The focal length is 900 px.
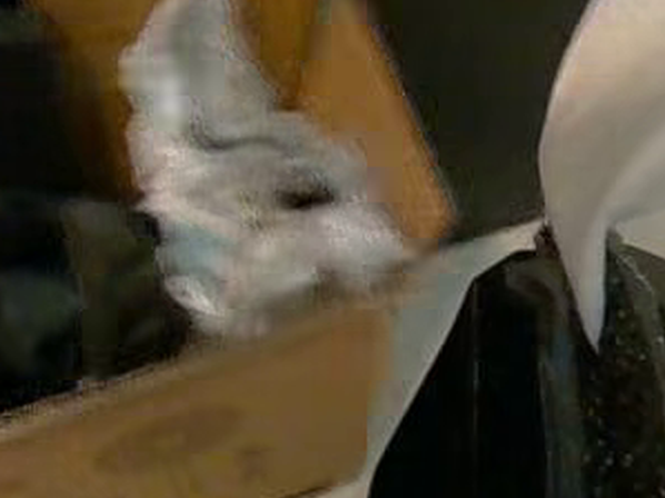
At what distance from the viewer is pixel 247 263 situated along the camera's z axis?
0.384 m

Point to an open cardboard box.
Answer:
(76,447)

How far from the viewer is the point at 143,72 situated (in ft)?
1.360

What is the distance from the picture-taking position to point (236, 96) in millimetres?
414

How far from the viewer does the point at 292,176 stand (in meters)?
0.398

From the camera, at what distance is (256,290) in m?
0.386

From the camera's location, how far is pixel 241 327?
0.394m

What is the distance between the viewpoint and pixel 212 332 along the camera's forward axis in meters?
0.399
